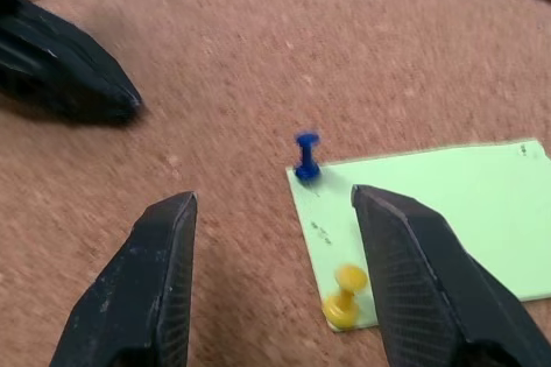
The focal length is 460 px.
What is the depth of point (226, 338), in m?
0.10
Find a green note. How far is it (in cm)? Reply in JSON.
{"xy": [521, 217], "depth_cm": 11.9}
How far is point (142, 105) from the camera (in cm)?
16.6
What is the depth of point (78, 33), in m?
0.16
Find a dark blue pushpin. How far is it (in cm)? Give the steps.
Position in the image: (305, 170)
Endpoints: (307, 133), (307, 181)
Apparent span = 181 - 133 = 48 px
Physical span ≈ 1.4 cm
Distance from the camera = focal length × physical span / apparent span = 460 × 1.4 / 48 = 13.4 cm
